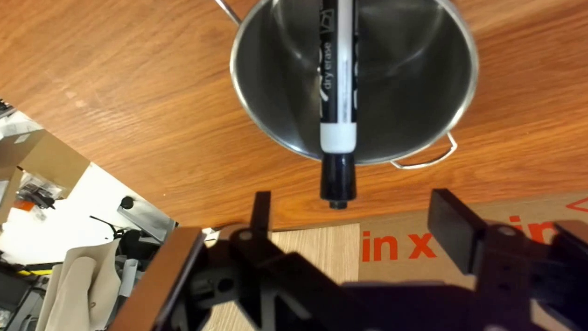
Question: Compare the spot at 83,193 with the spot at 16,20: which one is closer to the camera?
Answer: The spot at 16,20

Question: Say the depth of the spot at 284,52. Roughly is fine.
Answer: ~0.20 m

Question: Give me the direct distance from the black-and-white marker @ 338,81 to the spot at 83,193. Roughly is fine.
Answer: ~2.26 m

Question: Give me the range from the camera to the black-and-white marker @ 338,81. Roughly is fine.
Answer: ~0.15 m

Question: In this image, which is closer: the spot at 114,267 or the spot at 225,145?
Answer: The spot at 225,145

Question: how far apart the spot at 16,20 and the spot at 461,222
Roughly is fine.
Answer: ~0.30 m

